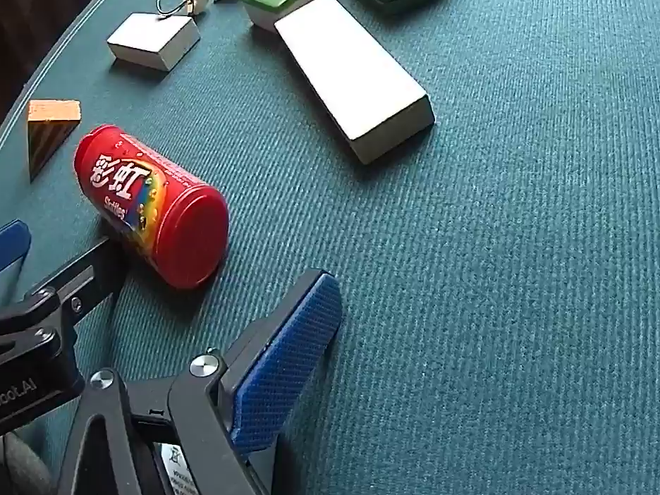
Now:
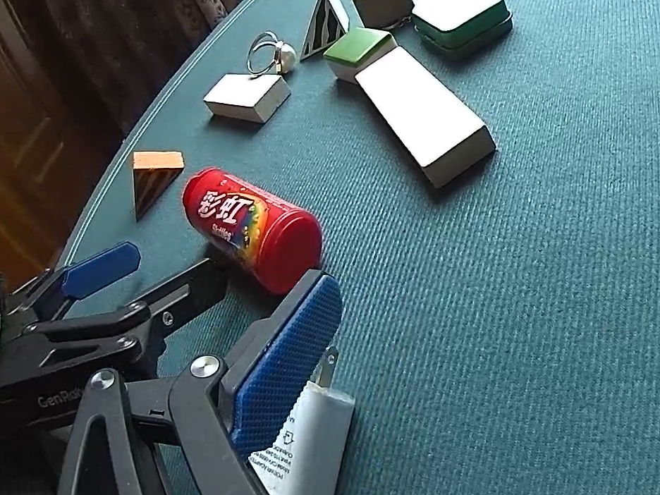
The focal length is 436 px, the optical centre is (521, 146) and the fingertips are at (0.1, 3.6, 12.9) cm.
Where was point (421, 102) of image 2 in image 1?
[353, 61]
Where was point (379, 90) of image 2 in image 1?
[301, 42]
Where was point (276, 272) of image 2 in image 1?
[177, 261]
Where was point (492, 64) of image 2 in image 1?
[431, 23]
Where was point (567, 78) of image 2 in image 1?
[517, 48]
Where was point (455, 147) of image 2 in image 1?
[391, 118]
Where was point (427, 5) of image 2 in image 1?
out of view
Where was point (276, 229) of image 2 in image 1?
[176, 209]
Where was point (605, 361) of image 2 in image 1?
[568, 379]
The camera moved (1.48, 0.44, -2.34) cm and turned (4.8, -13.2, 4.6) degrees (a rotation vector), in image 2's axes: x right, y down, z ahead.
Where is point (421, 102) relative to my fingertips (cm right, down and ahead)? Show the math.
Same point in image 1: (353, 61)
Lens distortion: too large to triangulate
Depth ≈ 18.7 cm
Right of the camera = (x − centre x) × depth / focal length = (421 − 521) × 18.7 / 436 = -4.3 cm
Down from the camera = (y − centre y) × depth / focal length = (102 − 146) × 18.7 / 436 = -1.9 cm
From the fingertips = (right, down, depth) − fingertips = (-4.3, -1.9, 18.7) − (0.1, 3.6, 12.9) = (-4.4, -5.5, 5.8) cm
Would closing now pinch that exact spot? no
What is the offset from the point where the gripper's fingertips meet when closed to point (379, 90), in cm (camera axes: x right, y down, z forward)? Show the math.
Same point in image 1: (301, 42)
Lens distortion: too large to triangulate
Depth ≈ 20.2 cm
Right of the camera ≈ -6.9 cm
Down from the camera ≈ -2.7 cm
From the fingertips = (right, down, depth) − fingertips = (-6.9, -2.7, 20.2) − (0.1, 3.6, 12.9) = (-7.0, -6.3, 7.3) cm
Would closing now pinch that exact spot? no
